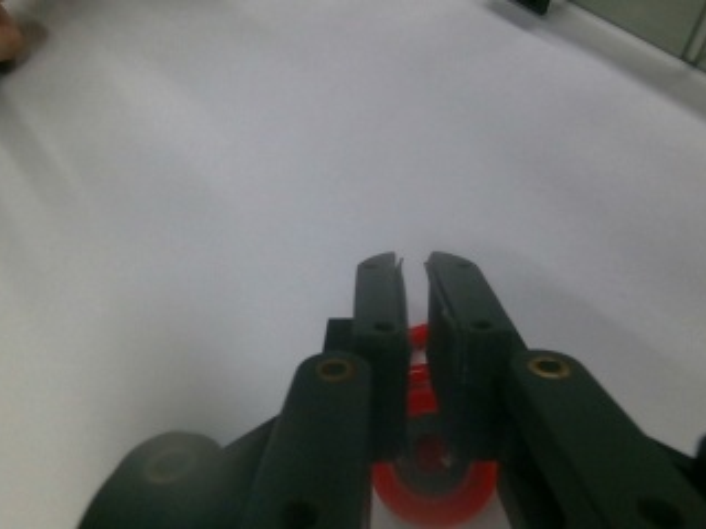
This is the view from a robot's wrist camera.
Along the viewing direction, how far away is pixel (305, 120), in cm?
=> Approximately 17 centimeters.
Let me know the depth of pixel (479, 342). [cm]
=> 7 centimeters or so.
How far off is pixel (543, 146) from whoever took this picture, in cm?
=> Depth: 14 centimeters.
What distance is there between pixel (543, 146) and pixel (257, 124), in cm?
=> The distance is about 10 centimeters.
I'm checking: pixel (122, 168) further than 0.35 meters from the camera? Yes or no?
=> no
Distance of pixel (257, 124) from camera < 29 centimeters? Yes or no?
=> yes
